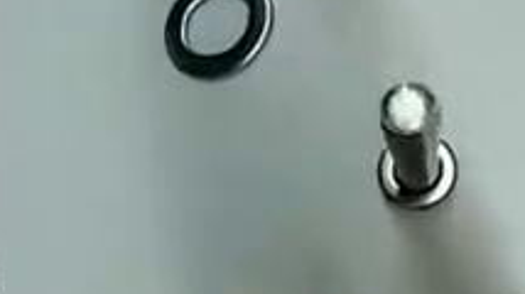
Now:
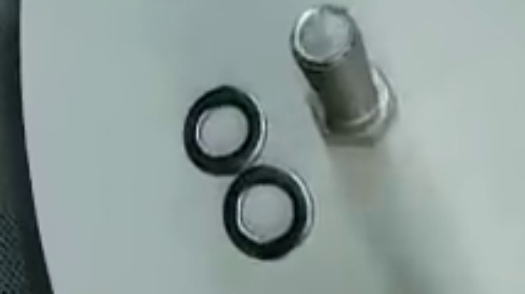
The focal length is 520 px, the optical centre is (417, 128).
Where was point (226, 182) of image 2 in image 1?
out of view
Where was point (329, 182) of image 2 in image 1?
out of view
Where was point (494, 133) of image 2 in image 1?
out of view
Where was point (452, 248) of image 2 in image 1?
[448, 59]
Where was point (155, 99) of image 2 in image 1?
out of view
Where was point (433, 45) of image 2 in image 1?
out of view
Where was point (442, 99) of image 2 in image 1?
out of view
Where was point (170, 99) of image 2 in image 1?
out of view
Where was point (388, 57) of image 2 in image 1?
out of view
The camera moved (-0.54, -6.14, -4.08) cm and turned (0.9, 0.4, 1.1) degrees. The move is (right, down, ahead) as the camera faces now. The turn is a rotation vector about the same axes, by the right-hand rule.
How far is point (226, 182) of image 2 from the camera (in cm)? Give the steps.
Same point in image 1: out of view, so can't triangulate
Depth ≈ 19.5 cm
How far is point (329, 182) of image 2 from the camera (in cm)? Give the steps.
Same point in image 1: out of view, so can't triangulate
Depth ≈ 19.4 cm
